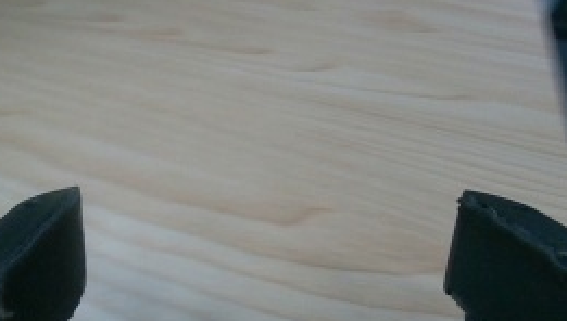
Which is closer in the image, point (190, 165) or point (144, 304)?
point (144, 304)

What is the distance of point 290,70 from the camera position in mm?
237

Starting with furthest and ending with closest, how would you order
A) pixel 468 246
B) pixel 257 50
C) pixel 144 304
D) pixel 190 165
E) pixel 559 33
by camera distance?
pixel 559 33 > pixel 257 50 > pixel 190 165 > pixel 144 304 > pixel 468 246

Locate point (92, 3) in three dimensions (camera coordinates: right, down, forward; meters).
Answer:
(-0.111, -0.091, 0.267)

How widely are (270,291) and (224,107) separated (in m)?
0.09

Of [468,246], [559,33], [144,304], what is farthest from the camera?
[559,33]

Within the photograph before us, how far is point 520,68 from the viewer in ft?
0.86

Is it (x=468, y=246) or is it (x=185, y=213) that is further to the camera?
(x=185, y=213)

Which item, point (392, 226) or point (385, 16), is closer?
point (392, 226)

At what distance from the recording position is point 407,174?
191mm

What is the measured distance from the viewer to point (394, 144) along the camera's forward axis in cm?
20.3

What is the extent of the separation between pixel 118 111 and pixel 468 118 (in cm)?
15.4

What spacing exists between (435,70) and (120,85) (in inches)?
6.11

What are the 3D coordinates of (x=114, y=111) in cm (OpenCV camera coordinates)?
(-7.2, -2.1, 19.6)

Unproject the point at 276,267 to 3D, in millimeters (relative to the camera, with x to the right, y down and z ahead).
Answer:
(-2, 34, 148)

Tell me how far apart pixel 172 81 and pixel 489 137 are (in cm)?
14.1

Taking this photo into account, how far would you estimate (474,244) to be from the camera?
91 millimetres

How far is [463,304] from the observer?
0.09m

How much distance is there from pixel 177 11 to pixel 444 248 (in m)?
0.19

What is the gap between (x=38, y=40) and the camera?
0.23 meters

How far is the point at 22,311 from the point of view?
0.06m

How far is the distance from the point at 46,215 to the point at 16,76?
0.16 meters

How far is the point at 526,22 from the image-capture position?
306 mm
